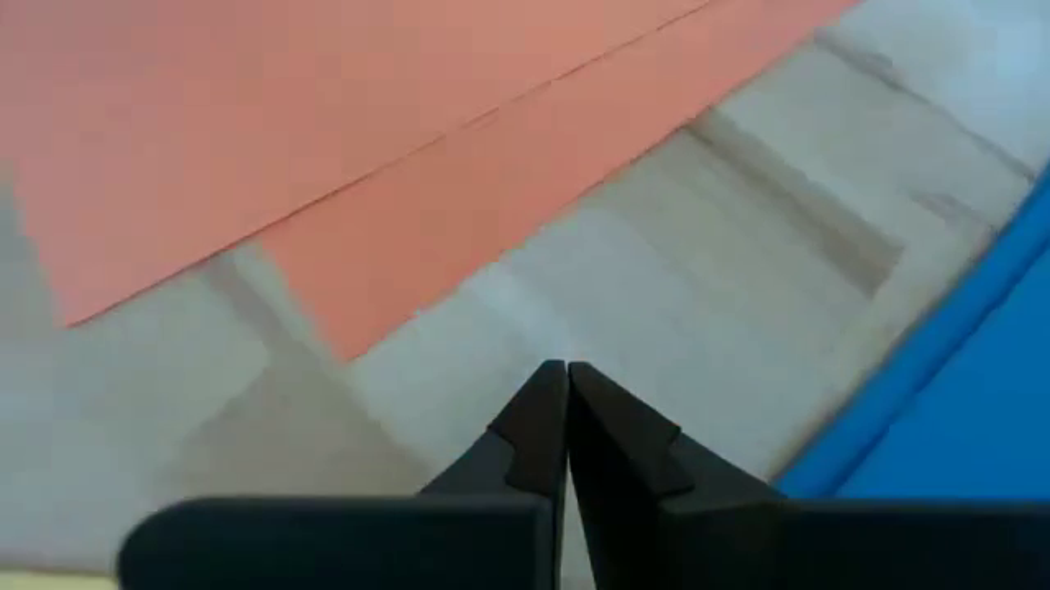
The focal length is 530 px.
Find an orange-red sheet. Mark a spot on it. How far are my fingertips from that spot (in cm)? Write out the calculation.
Where the fingertips would meet: at (576, 386), depth ≈ 10.9 cm
Orange-red sheet: at (378, 251), depth ≈ 14.3 cm
Forward = object depth - fingertip depth = 14.3 - 10.9 = 3.4 cm
Right of the fingertips ≈ -5.0 cm
Down from the fingertips ≈ -3.0 cm
Total distance = sqrt(forward^2 + right^2 + down^2) = sqrt(3.4^2 + (-5.0)^2 + (-3.0)^2) = 6.7 cm
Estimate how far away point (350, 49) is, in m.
0.161
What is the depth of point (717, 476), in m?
0.061
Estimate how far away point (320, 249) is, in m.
0.144
